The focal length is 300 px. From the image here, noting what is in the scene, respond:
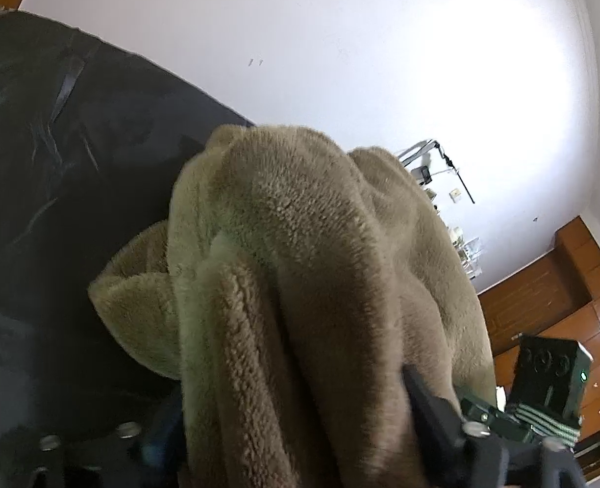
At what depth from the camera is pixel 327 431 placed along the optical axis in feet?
0.236

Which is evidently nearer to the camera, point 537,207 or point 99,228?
point 99,228

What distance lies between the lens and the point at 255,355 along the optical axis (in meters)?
0.072

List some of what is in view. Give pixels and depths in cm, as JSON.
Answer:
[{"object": "tan fleece garment", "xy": [308, 307], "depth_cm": 7.9}]

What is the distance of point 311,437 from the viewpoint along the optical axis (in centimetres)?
7.0

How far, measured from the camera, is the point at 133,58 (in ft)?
0.842

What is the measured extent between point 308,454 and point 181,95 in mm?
335

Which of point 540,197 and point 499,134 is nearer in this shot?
point 499,134

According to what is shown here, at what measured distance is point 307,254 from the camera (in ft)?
0.270

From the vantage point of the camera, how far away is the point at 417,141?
1.711m

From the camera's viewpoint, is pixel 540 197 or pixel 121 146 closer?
pixel 121 146

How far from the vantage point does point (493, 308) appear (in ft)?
11.303

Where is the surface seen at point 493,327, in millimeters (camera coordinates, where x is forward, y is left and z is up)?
(3355, -2568, -1018)

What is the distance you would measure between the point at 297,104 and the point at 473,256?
7.613ft

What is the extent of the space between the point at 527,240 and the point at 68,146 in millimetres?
3773

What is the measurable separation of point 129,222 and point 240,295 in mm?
118

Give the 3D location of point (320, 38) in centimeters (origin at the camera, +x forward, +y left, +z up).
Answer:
(120.4, -8.9, 97.4)

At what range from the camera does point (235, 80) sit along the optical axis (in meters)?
1.308
